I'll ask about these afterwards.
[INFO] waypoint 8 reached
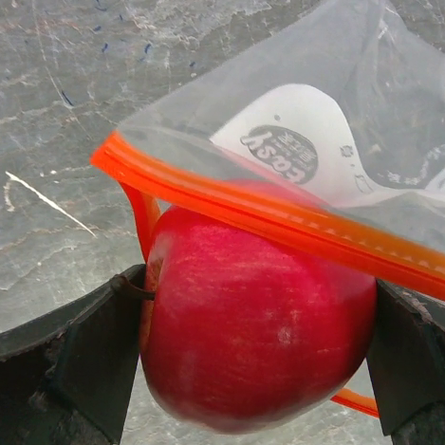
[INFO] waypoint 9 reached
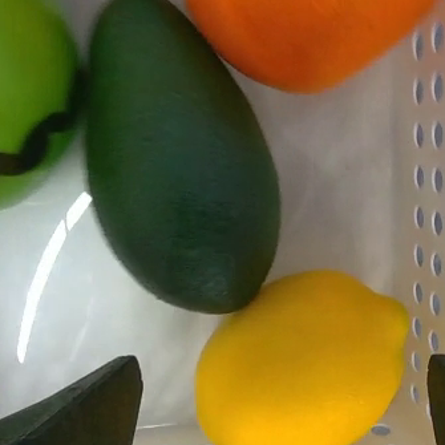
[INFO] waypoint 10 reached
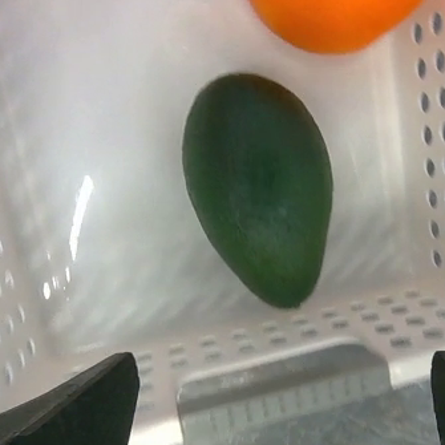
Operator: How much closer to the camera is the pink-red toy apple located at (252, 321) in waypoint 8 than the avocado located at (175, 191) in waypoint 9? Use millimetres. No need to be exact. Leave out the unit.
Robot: 53
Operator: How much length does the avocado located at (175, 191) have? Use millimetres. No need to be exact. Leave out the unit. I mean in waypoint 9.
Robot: 88
